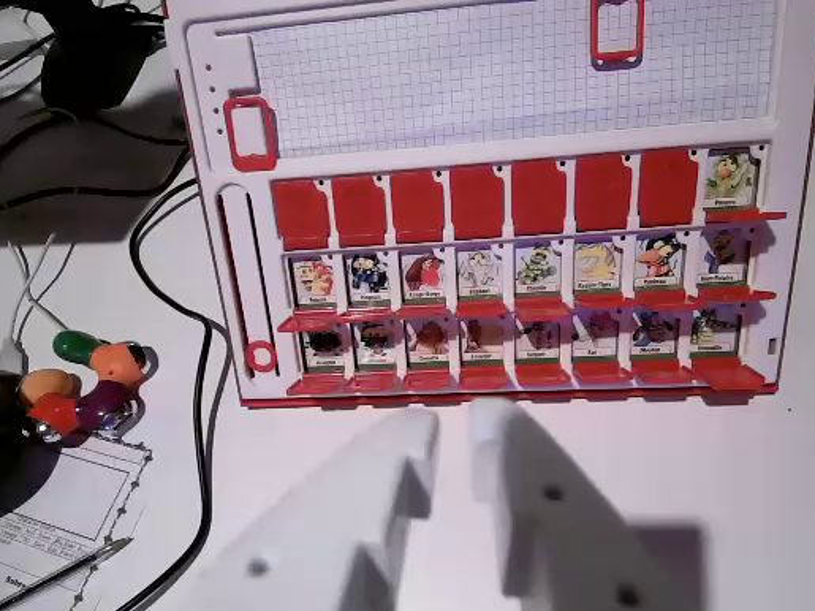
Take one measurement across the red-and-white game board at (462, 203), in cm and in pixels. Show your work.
Physical size ≈ 30.8 cm
Edge pixels: (204, 203), (801, 203)
Size in pixels = 801 - 204 = 597 px
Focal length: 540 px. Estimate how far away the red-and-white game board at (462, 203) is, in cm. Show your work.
Depth = focal length · physical size / size in pixels = 540 · 30.8 / 597 = 27.9 cm
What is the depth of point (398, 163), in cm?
28.6
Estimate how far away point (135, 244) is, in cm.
42.0
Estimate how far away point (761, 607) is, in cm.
26.8
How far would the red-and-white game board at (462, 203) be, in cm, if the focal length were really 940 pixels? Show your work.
Depth = focal length · physical size / size in pixels = 940 · 30.8 / 597 = 48.5 cm
